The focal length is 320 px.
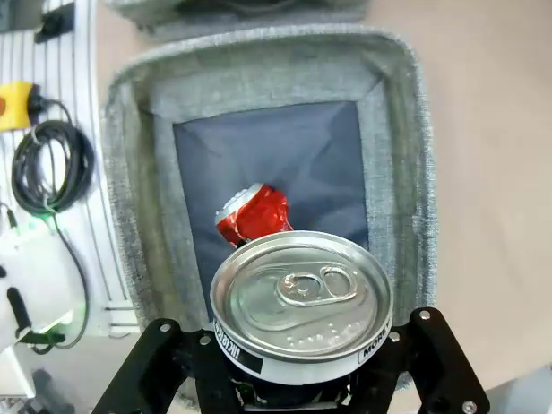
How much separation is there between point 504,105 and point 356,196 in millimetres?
200

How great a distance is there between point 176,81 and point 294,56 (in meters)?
0.10

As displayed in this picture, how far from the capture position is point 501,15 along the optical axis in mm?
256

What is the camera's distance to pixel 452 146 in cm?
28.2

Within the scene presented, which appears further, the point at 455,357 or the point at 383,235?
the point at 383,235

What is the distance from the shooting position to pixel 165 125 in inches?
10.37

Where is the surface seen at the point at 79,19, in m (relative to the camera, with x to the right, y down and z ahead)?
(-0.314, -0.301, 0.388)

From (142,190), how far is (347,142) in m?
0.17

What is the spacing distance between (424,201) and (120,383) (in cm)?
20.9

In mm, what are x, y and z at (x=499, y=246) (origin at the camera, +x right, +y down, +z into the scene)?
(247, 43, 297)

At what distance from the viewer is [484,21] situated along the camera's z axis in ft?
0.85

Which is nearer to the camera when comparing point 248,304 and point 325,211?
point 248,304

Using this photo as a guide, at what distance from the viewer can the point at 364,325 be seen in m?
0.09

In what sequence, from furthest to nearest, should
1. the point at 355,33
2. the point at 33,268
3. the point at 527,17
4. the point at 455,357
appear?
the point at 33,268, the point at 527,17, the point at 355,33, the point at 455,357

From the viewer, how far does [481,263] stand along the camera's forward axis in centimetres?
30.0

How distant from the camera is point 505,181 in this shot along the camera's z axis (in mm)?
286

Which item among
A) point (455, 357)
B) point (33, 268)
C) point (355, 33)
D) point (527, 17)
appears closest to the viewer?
point (455, 357)

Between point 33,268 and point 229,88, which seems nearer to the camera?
point 229,88

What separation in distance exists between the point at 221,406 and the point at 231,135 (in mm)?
229

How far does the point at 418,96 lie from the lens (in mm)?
190

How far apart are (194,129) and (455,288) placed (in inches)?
12.08

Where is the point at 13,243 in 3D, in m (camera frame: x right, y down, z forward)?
(-0.367, 0.049, 0.346)

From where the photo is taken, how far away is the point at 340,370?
0.280 ft
